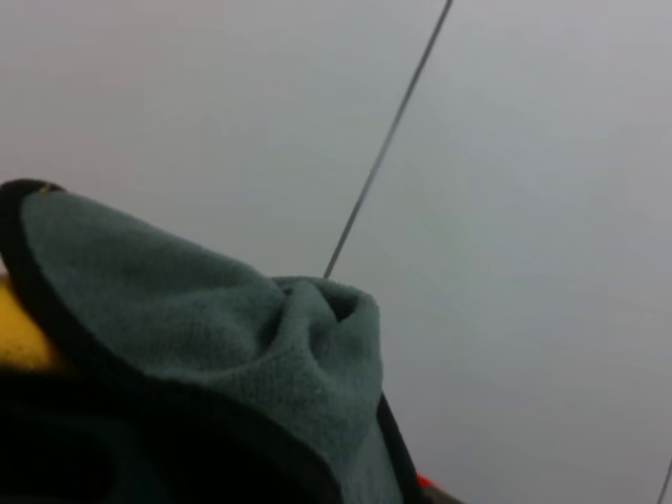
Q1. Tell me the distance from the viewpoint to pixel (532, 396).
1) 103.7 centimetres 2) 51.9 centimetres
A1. 2) 51.9 centimetres

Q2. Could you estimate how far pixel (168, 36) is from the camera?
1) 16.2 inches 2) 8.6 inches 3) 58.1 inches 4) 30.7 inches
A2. 1) 16.2 inches

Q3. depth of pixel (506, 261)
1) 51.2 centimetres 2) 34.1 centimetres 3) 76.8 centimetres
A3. 1) 51.2 centimetres

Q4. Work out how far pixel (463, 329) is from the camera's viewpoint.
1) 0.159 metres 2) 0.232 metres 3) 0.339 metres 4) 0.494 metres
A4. 4) 0.494 metres

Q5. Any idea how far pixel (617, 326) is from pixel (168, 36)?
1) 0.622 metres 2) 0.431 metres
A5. 2) 0.431 metres

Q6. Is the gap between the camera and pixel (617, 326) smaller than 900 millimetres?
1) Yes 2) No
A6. 1) Yes

